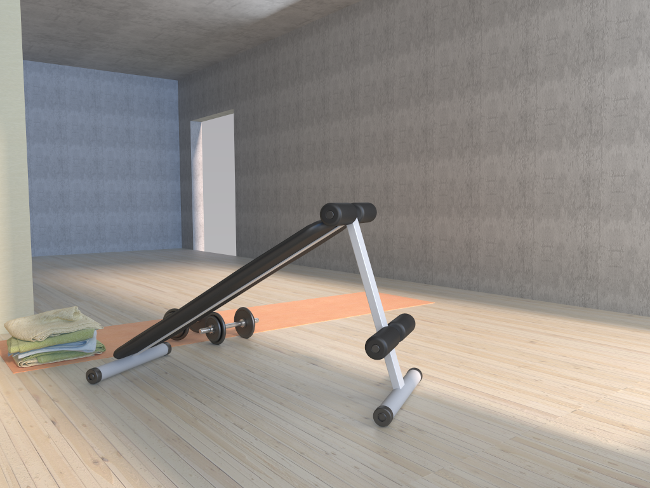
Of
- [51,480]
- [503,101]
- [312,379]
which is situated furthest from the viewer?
[503,101]

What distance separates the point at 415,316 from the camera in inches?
145

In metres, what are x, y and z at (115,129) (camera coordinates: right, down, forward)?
(-3.24, -1.76, 8.70)

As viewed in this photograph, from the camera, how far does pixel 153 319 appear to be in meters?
3.66

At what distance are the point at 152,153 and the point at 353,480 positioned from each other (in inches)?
329

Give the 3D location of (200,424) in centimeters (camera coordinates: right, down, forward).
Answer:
(-42, 61, 191)

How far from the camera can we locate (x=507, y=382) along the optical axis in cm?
234

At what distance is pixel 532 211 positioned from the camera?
426 cm

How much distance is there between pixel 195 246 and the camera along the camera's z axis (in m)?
9.13

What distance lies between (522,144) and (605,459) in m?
3.08

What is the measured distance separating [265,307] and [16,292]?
1576 millimetres

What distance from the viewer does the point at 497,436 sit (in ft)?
5.91

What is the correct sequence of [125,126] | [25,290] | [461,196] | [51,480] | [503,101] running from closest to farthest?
[51,480]
[25,290]
[503,101]
[461,196]
[125,126]

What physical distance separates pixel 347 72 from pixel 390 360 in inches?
173

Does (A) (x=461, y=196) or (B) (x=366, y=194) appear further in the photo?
(B) (x=366, y=194)

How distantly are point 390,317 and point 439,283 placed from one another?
4.86ft

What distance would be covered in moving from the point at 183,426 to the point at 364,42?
467 centimetres

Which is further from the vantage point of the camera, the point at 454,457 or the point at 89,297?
the point at 89,297

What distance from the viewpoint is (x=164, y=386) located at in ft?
7.61

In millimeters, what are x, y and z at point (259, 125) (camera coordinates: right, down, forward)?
(-853, -1538, 7311)

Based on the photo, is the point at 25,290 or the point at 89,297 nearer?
the point at 25,290

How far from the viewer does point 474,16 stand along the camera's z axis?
458cm

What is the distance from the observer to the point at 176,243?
940cm
